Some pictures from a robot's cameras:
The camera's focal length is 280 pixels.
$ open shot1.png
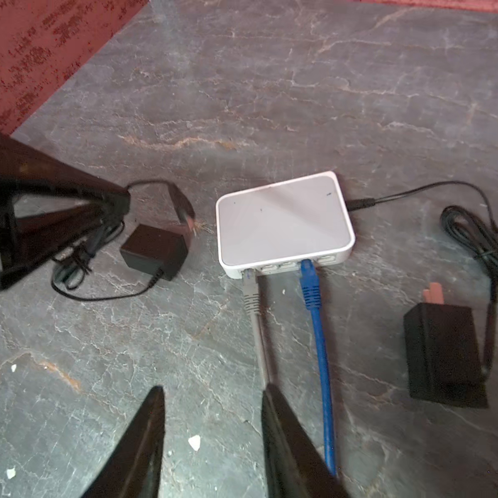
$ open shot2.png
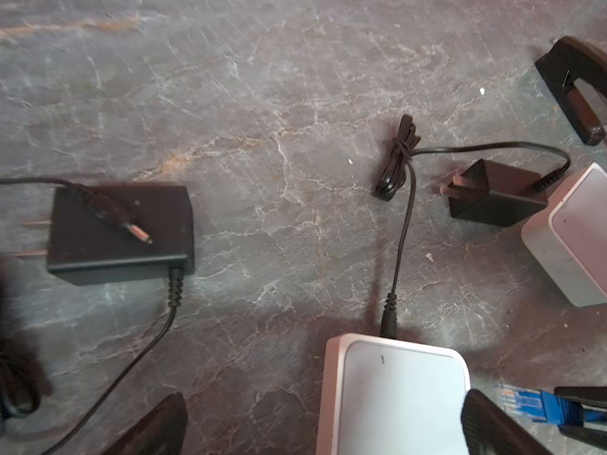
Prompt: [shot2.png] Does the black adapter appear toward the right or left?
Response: Left.

